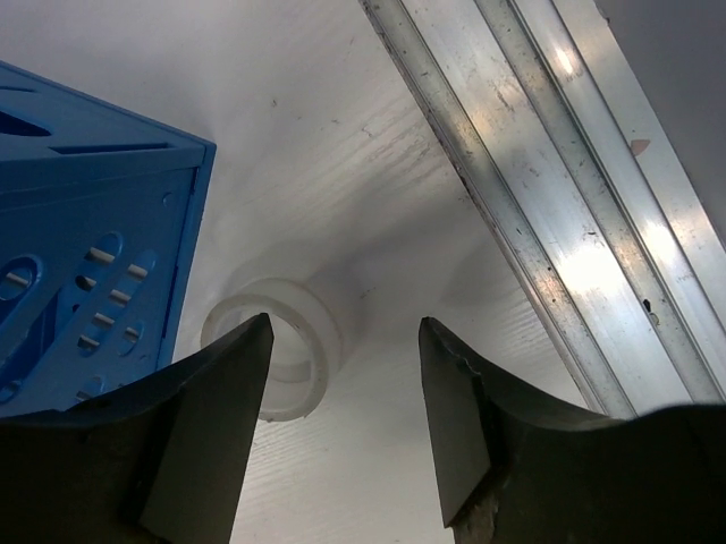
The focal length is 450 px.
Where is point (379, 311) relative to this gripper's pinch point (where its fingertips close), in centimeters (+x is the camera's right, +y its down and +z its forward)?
(1.2, -0.5, 1.5)

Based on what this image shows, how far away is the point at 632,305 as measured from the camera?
153 millimetres

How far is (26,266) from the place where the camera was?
105mm

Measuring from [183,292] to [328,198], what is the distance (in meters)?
0.073

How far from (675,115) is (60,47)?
0.213 meters

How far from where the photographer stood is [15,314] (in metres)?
0.107

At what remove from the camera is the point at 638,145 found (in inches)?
5.56

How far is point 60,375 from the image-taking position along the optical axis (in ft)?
0.428

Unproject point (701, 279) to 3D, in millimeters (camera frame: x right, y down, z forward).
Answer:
(112, 0, 146)

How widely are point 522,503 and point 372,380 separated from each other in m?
0.114

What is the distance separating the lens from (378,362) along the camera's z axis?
0.561 ft

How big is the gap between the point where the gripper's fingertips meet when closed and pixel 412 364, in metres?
0.035

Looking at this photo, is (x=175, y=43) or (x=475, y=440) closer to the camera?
(x=475, y=440)

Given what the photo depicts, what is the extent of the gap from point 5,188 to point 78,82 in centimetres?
9.9

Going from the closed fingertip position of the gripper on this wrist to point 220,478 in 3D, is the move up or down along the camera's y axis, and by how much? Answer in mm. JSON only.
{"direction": "down", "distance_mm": 29}

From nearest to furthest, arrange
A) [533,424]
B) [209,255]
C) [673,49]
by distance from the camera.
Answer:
[533,424], [673,49], [209,255]

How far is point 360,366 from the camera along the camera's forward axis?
0.569 ft

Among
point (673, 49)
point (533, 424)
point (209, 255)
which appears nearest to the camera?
point (533, 424)

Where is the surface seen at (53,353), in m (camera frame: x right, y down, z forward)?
(-0.088, 0.021, 0.124)

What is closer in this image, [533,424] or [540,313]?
[533,424]

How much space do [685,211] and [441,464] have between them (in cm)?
11.3

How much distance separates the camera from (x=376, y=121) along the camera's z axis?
0.477 ft

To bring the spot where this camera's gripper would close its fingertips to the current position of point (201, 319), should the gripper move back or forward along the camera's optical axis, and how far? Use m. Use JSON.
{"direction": "forward", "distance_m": 0.034}

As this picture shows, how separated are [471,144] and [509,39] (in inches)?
1.36

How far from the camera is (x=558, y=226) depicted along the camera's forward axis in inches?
5.93

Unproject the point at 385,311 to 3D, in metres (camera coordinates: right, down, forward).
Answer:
(0.008, 0.012, 0.164)
